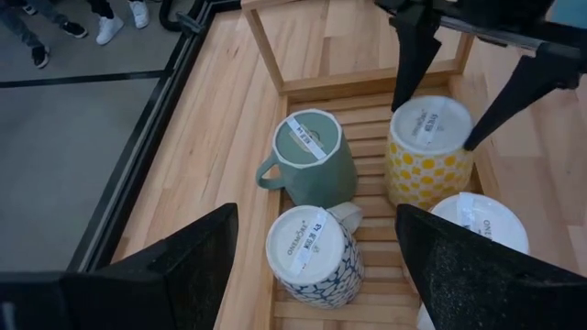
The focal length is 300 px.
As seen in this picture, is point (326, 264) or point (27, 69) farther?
point (27, 69)

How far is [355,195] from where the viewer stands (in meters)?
0.366

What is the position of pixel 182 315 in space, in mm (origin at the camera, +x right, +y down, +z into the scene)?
(-25, 32, 65)

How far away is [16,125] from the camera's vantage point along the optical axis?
214.7 cm

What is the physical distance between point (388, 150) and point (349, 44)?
28.6cm

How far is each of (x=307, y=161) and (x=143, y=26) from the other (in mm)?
2652

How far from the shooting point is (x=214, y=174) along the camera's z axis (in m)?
0.428

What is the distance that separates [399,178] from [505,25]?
14.4 cm

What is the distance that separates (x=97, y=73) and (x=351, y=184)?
8.430 feet

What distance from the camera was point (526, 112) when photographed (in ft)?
1.209

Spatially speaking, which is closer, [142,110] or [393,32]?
[393,32]

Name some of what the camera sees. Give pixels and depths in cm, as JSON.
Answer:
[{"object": "slatted floor", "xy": [368, 104], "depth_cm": 42.6}]

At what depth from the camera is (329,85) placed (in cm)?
43.0

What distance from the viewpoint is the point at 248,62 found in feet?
1.761

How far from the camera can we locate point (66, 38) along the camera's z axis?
2.607 metres

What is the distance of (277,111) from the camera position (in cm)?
44.2

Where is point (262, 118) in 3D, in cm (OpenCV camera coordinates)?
(-5.2, -7.8, 46.2)

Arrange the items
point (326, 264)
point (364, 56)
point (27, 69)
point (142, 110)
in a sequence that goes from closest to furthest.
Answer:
1. point (326, 264)
2. point (364, 56)
3. point (142, 110)
4. point (27, 69)
